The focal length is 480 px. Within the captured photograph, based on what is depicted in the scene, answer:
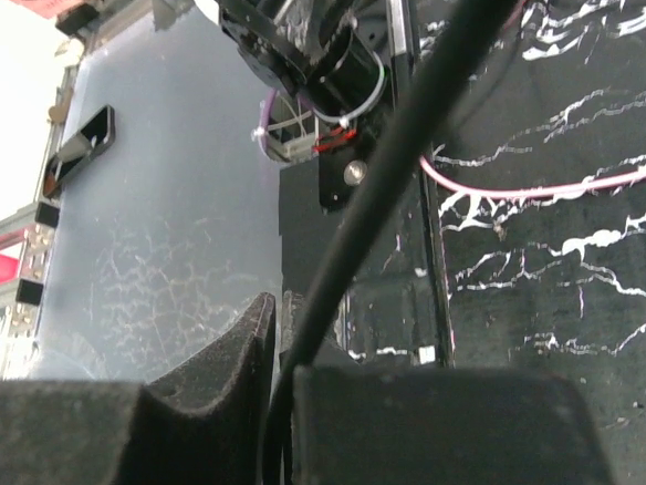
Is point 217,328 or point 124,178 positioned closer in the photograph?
point 217,328

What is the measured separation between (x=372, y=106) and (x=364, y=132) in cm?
2.0

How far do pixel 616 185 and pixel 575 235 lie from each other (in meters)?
0.035

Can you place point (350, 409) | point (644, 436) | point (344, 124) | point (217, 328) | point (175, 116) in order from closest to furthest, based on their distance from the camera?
1. point (350, 409)
2. point (644, 436)
3. point (344, 124)
4. point (217, 328)
5. point (175, 116)

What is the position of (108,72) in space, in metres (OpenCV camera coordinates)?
(-0.313, -0.248, 0.685)

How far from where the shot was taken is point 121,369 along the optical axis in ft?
1.501

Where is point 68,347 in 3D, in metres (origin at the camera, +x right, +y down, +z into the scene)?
(-0.285, 0.117, 0.520)

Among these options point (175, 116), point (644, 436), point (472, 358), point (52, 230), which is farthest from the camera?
point (52, 230)

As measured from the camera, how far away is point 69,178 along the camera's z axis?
64.1cm

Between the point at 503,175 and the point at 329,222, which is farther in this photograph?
the point at 329,222

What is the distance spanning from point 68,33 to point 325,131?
0.649 m

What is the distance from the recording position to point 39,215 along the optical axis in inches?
24.33

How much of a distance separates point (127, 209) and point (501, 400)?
1.842 feet

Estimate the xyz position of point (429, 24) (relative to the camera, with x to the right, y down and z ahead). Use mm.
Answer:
(85, -174, 387)

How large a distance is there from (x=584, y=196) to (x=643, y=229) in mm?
35

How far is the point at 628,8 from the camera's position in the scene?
11.96 inches

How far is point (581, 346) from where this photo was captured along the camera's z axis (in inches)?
10.17

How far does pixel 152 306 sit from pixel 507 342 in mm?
329

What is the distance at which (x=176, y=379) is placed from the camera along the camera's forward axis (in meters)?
0.077

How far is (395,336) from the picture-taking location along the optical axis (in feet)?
1.041

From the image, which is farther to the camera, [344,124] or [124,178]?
[124,178]

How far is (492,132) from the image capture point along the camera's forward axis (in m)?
0.326

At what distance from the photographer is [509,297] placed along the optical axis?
286 millimetres
